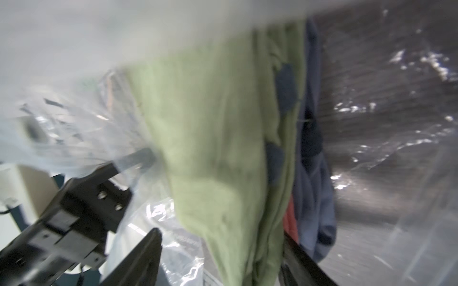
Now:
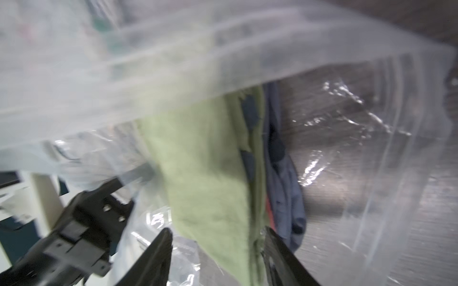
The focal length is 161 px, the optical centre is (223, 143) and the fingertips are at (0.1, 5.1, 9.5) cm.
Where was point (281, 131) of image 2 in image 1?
[318, 118]
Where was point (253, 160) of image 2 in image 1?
[281, 155]
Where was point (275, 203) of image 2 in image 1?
[300, 207]
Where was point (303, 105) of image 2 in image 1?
[355, 85]
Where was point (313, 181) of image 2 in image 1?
[351, 182]
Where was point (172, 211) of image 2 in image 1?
[175, 203]
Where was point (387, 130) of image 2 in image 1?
out of view
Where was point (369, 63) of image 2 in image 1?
out of view
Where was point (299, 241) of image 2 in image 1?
[325, 252]
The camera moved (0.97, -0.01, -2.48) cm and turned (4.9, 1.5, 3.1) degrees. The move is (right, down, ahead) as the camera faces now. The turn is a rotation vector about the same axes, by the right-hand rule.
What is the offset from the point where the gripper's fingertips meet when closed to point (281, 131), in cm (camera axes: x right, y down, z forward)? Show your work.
Match in image 1: (318, 118)
Lens distortion: small
Corrected for the turn = (318, 118) rotated by (-4.9, -1.5, -3.1) degrees = (310, 127)
Parallax in x = 310 - 281 = 29 px
Pixels from centre = 310 - 223 = 87 px
Depth = (focal length * move right - pixels from centre * move ahead) / parallax = (161 * 0.97 - 87 * (-2.48)) / 29 = (156.17 - (-215.76)) / 29 = 371.93 / 29 = 12.8 cm
Right of the camera = (x - centre x) * depth / focal length = (281 - 223) * 12.8 / 161 = 4.6 cm
Down from the camera = (y - centre y) * depth / focal length = (131 - 143) * 12.8 / 161 = -1.0 cm
From the fingertips = (right, down, depth) - fingertips = (4.6, -1.0, 12.8) - (0.1, 5.1, 9.5) = (4.5, -6.1, 3.3) cm
Between the fingers? no
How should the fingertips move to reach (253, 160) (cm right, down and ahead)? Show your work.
Match in image 1: (281, 155)
Lens distortion: small
Corrected for the turn = (281, 155) rotated by (-4.9, -1.5, -3.1) degrees = (278, 166)
Parallax in x = 278 - 253 = 25 px
Pixels from centre = 278 - 223 = 55 px
Depth = (focal length * move right - pixels from centre * move ahead) / parallax = (161 * 0.97 - 55 * (-2.48)) / 25 = (156.17 - (-136.4)) / 25 = 292.57 / 25 = 11.7 cm
Right of the camera = (x - centre x) * depth / focal length = (253 - 223) * 11.7 / 161 = 2.2 cm
Down from the camera = (y - centre y) * depth / focal length = (160 - 143) * 11.7 / 161 = 1.2 cm
From the fingertips = (right, down, depth) - fingertips = (2.2, 1.2, 11.7) - (0.1, 5.1, 9.5) = (2.1, -3.9, 2.2) cm
Between the fingers? no
